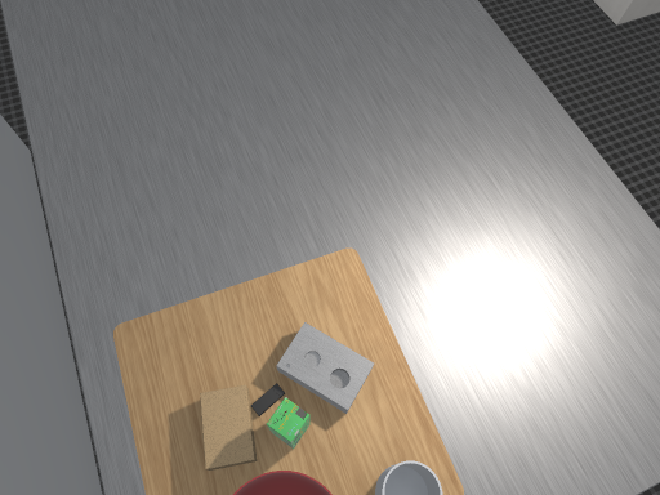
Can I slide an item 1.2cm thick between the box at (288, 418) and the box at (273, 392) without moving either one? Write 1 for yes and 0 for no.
1
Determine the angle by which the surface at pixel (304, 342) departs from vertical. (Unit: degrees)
90
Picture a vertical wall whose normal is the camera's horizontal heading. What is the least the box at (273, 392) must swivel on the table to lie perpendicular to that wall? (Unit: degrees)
44
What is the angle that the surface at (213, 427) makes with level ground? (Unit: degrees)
0
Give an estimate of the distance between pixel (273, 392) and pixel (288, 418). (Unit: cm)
11.6
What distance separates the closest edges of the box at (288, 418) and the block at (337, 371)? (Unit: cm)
4.1
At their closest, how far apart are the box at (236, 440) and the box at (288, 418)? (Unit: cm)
2.7
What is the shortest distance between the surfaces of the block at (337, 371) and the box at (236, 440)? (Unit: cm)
5.4
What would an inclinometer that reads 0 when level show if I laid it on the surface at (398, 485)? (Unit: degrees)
0
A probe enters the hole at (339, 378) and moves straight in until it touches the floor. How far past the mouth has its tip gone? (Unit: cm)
1.3
